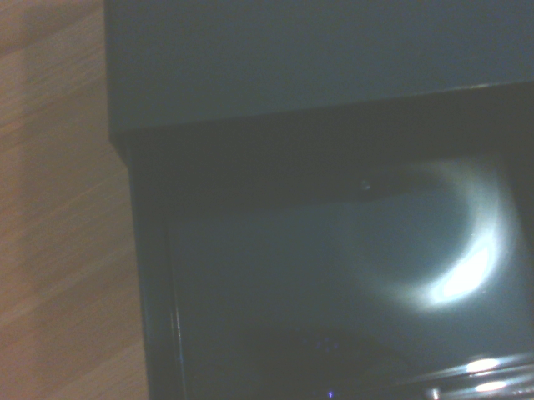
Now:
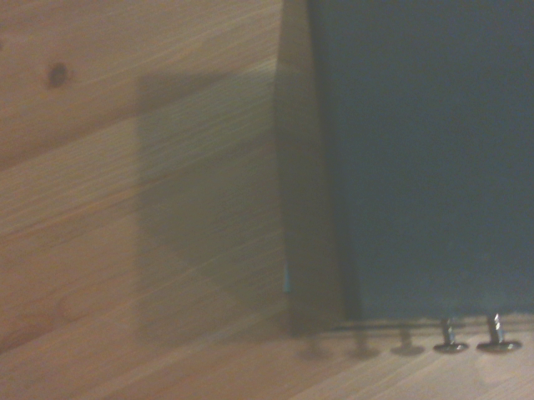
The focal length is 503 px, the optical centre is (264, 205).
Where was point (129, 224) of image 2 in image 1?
[15, 156]
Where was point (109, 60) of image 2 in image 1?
out of view
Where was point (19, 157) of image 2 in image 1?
out of view
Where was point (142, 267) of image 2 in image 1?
[29, 197]
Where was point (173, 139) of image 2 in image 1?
[59, 69]
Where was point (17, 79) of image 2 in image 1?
out of view
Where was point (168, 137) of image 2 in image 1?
[53, 68]
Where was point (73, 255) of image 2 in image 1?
out of view
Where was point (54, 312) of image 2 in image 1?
out of view
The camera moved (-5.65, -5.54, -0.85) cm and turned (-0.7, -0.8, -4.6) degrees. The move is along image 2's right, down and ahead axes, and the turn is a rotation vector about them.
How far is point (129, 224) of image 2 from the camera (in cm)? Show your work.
Same point in image 1: (15, 156)
Lens distortion: small
Without the rotation = (15, 156) rotated by (0.7, 0.8, 4.6) degrees = (28, 131)
Shift in x = 28 - 129 = -101 px
Pixels from centre = 28 - 264 = -236 px
Depth = (focal length × move right - pixels from centre × move ahead) / shift = (503 × (-5.65) - (-236) × (-0.85)) / (-101) = (-2841.95 - 200.6) / (-101) = -3042.55 / (-101) = 30.1 cm
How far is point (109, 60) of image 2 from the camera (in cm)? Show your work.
Same point in image 1: out of view, so can't triangulate
Depth ≈ 33.7 cm
